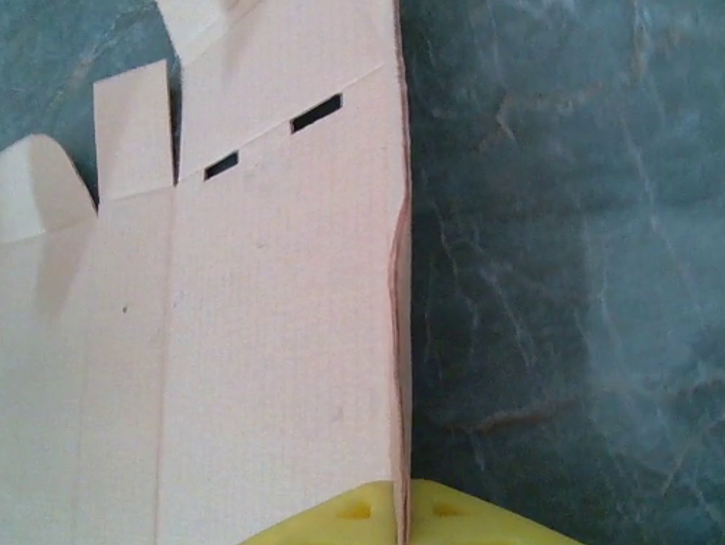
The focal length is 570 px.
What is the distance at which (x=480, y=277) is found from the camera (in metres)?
0.13

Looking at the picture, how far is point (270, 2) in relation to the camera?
174 millimetres

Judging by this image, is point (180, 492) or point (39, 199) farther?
point (39, 199)

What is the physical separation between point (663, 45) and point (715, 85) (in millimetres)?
14

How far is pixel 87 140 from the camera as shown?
23.2 cm

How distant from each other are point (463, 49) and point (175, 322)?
0.383 ft

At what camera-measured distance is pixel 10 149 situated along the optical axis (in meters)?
0.25

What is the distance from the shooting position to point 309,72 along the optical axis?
0.16 metres

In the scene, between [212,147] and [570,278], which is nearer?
[570,278]

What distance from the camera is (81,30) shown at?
24.9 centimetres

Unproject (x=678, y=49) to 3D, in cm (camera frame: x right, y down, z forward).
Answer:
(6.4, -4.6, 11.2)

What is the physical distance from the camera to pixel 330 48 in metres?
0.16

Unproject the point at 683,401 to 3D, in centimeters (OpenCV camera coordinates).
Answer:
(6.0, 2.4, 10.0)

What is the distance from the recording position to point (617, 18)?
4.72 inches

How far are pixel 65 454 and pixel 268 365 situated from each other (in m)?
0.10

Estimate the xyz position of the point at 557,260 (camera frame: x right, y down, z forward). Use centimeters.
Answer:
(4.2, -0.3, 11.8)

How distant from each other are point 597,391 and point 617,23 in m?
0.08

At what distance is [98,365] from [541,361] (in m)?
0.15

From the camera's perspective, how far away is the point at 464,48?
0.14m

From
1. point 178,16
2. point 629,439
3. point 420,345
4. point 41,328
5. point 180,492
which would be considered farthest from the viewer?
point 41,328

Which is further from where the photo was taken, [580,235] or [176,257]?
[176,257]

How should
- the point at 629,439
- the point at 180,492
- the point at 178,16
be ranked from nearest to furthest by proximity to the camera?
1. the point at 629,439
2. the point at 180,492
3. the point at 178,16

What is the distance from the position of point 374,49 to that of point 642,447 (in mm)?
113
